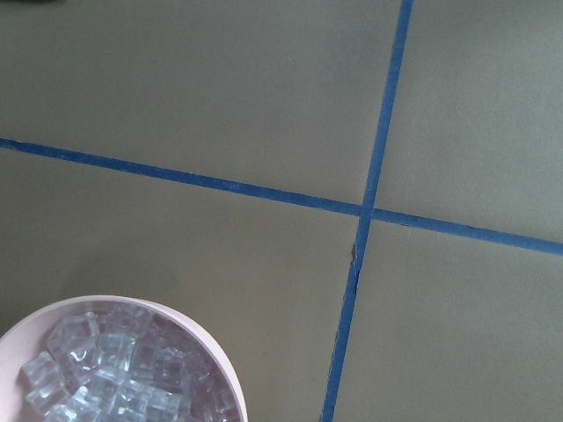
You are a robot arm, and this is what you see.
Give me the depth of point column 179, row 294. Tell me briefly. Somewhere near 14.5 in.
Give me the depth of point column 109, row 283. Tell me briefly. Somewhere near 14.7 in.
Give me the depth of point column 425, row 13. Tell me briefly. Somewhere near 14.4 in.
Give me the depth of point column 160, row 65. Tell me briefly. Somewhere near 15.1 in.
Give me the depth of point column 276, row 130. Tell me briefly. Somewhere near 14.6 in.
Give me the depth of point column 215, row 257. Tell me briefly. Somewhere near 14.5 in.
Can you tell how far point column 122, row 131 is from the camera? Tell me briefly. Close to 15.1 in.
